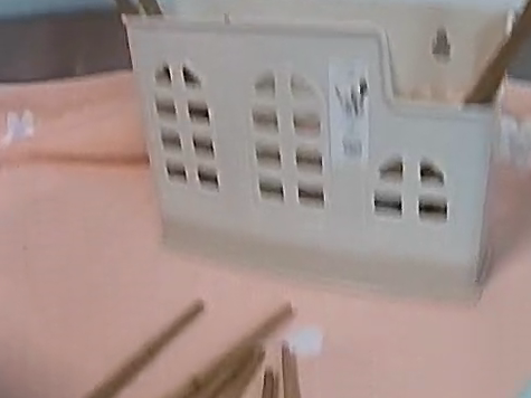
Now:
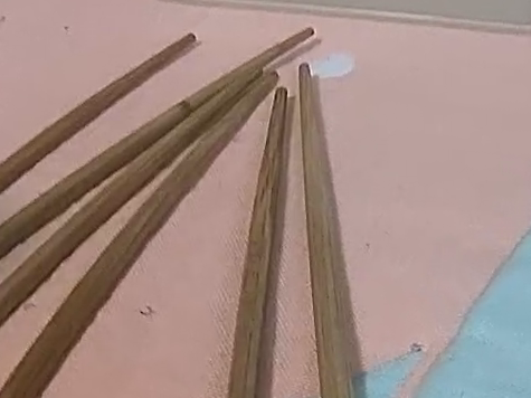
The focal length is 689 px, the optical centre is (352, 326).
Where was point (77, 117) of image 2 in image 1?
[108, 378]
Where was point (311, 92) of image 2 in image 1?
[291, 373]
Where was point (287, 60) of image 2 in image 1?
[271, 336]
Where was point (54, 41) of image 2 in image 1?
[75, 286]
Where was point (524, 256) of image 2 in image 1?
out of view
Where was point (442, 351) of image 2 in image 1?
out of view
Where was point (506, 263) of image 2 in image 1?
out of view
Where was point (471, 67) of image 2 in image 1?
[414, 344]
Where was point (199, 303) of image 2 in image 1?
out of view
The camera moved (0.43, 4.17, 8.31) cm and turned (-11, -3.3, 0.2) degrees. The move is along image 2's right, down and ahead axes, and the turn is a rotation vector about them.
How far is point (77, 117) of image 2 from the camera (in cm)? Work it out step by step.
Same point in image 1: (108, 378)
Lens distortion: too large to triangulate
Depth by eye ~ 23.3 cm
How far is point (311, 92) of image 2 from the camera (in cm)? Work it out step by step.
Same point in image 1: (291, 373)
Lens distortion: too large to triangulate
Depth by eye ~ 23.0 cm
